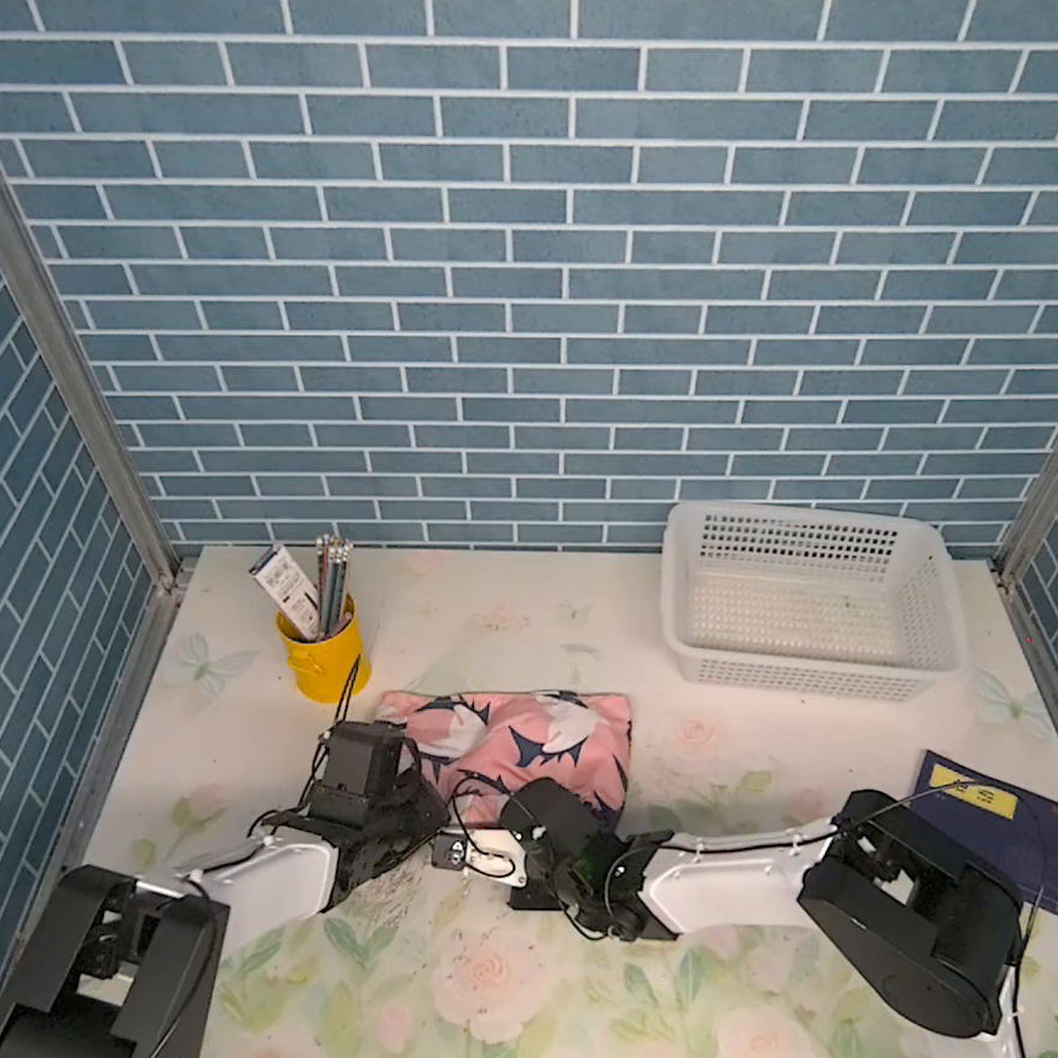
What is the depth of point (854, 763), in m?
1.033
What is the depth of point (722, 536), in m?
1.179
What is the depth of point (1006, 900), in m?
0.538
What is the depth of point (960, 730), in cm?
108.5
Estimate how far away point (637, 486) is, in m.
1.169
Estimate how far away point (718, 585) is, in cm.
120.2
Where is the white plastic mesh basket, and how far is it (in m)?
(792, 602), 1.190 m
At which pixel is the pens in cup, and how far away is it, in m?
(331, 556), 0.996 m
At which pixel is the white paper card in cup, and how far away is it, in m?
(273, 570), 0.985 m
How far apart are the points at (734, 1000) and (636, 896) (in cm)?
25.8
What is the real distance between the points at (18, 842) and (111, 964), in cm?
52.7
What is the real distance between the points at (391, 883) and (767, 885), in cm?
48.4
